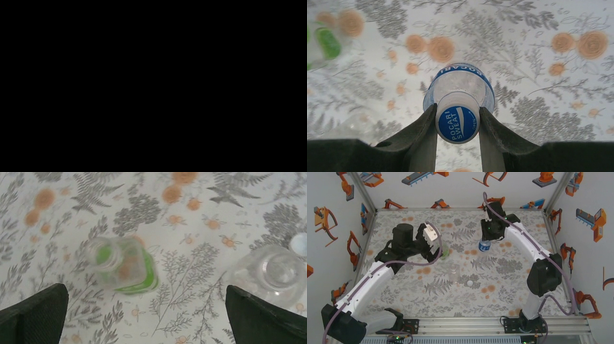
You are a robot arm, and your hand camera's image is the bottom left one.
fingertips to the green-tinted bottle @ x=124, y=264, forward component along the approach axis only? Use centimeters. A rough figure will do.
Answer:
8
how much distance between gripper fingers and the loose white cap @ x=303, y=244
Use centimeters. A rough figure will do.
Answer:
28
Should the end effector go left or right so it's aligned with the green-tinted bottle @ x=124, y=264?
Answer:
left
